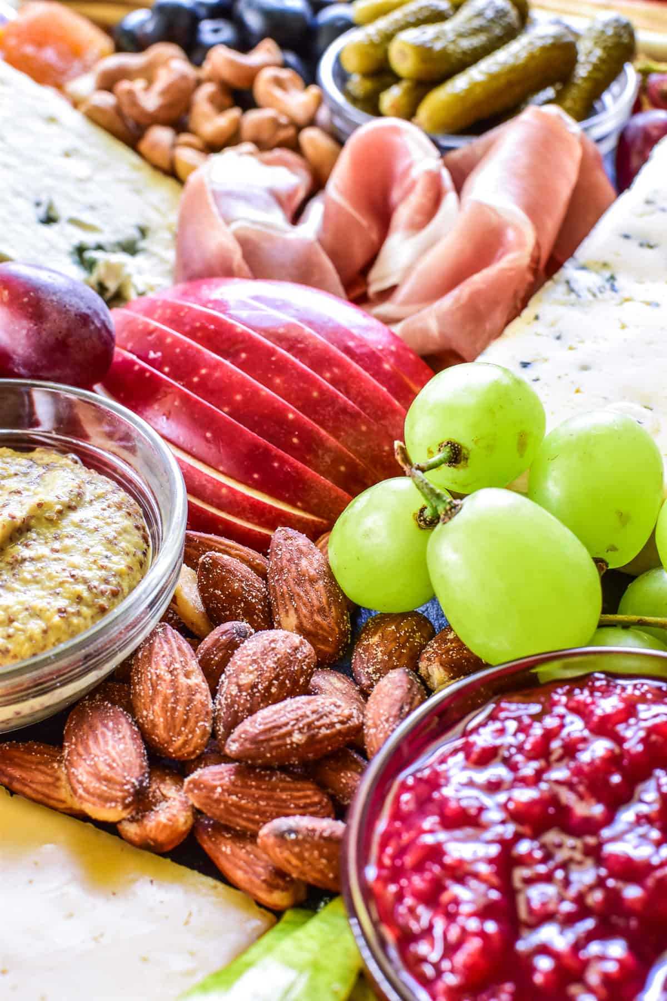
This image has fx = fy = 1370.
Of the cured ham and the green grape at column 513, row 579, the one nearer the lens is the green grape.
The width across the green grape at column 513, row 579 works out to 0.9 inches.
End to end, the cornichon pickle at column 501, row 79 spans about 1.7 inches.
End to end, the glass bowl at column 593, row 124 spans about 3.2 inches.
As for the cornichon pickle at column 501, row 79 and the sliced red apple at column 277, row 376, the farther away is the cornichon pickle.
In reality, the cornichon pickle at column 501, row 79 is 0.5 inches wide.
